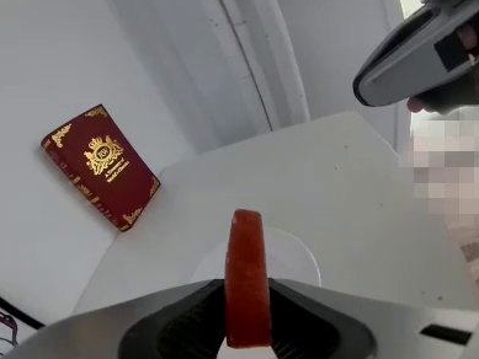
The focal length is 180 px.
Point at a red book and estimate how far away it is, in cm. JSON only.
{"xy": [100, 166], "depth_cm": 36.5}
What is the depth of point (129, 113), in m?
0.519
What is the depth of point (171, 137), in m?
0.693
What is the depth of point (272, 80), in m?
0.707
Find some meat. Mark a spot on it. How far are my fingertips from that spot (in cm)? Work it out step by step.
Where the fingertips would meet: pixel (251, 269), depth ≈ 11.0 cm
Meat: pixel (245, 274), depth ≈ 8.6 cm
Ahead = object depth - fingertip depth = 8.6 - 11.0 = -2.4 cm
Right of the fingertips ≈ -0.5 cm
Down from the fingertips ≈ -0.8 cm
Straight-line distance = √(ahead² + right² + down²) = √((-2.4)² + (-0.5)² + (-0.8)²) = 2.6 cm
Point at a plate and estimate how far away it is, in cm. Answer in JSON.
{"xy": [299, 258], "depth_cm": 19.0}
